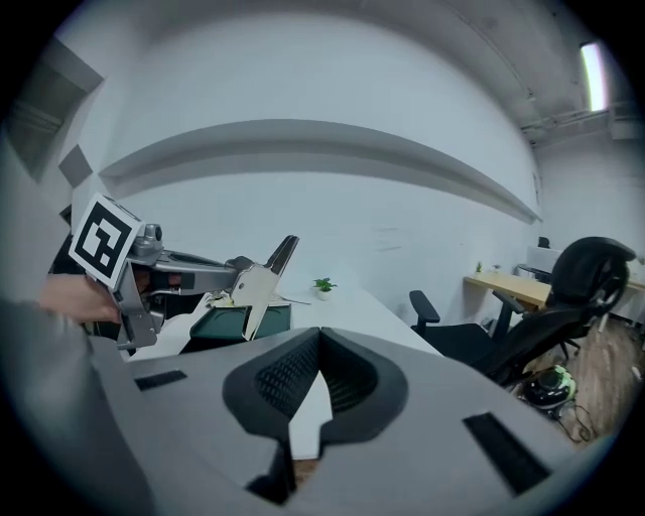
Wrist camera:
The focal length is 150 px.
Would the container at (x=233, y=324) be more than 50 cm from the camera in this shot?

No

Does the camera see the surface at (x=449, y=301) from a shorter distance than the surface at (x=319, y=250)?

No

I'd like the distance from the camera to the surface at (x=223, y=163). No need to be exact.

56 cm, roughly.

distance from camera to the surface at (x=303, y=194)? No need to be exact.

Estimated at 65 cm.

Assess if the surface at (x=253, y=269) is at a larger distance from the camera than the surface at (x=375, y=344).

Yes

